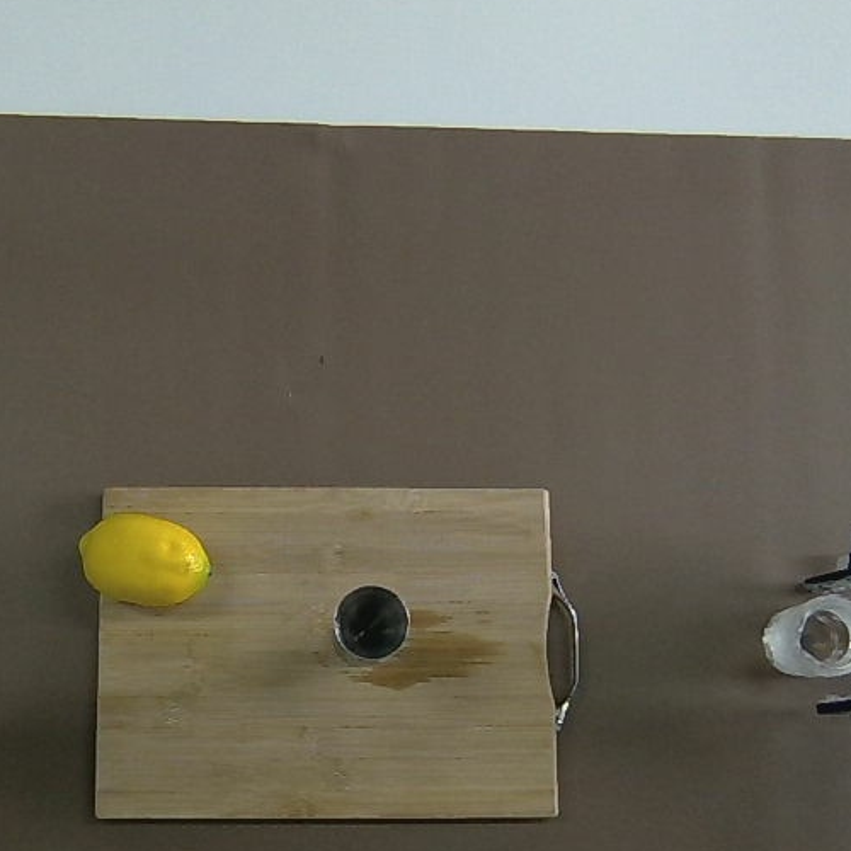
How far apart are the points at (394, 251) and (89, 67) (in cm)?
28.7
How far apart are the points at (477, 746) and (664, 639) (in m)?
0.17
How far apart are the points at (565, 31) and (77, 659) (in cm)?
63.8
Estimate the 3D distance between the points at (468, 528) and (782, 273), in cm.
33.1
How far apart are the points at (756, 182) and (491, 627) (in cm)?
42.1
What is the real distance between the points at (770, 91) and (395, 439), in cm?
42.4
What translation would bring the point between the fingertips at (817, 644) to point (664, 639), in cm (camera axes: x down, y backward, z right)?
-0.3, -0.7, -11.3
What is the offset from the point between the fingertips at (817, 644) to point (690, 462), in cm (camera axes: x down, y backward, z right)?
-13.9, -2.3, -8.8
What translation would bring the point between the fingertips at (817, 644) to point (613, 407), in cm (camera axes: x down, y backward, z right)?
-18.1, -2.6, -14.6
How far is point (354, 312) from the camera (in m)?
0.91
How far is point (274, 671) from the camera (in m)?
0.85
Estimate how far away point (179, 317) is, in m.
0.91
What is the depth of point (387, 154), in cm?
93.0
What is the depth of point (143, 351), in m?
0.90
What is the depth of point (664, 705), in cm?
87.0
